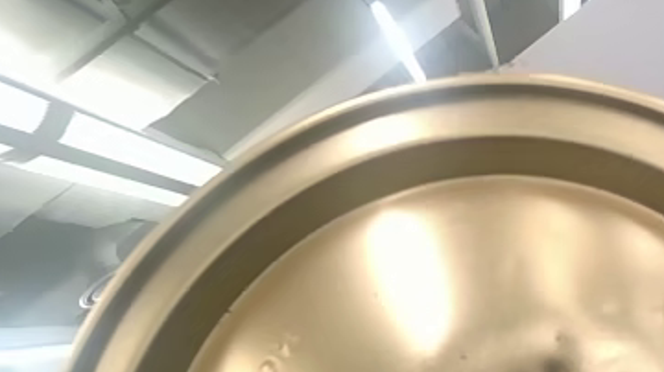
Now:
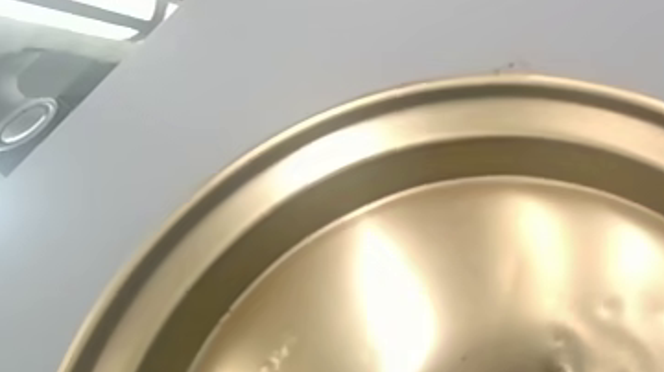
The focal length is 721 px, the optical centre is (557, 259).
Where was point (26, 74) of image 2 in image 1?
[126, 241]
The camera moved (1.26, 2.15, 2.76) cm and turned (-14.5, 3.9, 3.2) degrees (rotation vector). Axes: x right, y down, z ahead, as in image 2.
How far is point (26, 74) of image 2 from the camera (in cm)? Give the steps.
Match in image 1: (126, 241)
Lens distortion: too large to triangulate
Estimated depth: about 287.1 cm
